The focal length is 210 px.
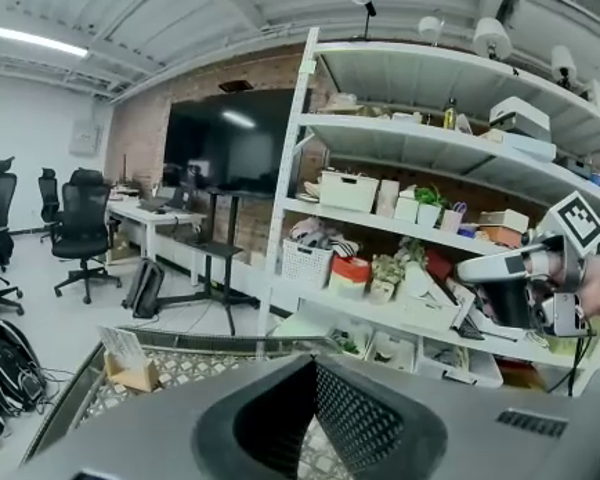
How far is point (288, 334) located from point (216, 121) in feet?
4.888

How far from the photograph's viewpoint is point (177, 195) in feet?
7.050

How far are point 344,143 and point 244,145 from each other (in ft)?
2.135

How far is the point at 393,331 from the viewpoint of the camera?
1.200 m

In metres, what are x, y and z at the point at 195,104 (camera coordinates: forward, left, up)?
(1.384, 0.813, 1.047)

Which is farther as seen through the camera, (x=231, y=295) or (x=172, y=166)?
(x=231, y=295)

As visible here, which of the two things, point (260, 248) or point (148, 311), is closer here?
point (148, 311)

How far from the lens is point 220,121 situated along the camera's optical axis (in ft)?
4.382

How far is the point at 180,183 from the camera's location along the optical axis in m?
1.544

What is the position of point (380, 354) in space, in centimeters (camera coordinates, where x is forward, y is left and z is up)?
(109.8, -48.5, -69.8)

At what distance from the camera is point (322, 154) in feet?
5.261

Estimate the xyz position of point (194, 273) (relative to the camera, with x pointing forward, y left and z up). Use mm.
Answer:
(2105, 1138, -346)

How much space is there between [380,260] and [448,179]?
827 mm

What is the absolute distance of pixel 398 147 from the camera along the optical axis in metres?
1.024

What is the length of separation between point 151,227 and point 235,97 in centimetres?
119.6

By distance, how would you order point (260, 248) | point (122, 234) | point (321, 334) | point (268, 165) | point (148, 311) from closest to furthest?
point (321, 334), point (268, 165), point (148, 311), point (260, 248), point (122, 234)

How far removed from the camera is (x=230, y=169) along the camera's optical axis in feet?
4.501

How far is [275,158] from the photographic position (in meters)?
1.248

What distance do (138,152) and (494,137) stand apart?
13.114ft

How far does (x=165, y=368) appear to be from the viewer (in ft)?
1.236

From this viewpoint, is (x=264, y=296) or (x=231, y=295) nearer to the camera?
(x=264, y=296)

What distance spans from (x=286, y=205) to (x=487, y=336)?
118.4cm

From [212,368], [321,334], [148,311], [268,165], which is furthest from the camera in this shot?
[148,311]
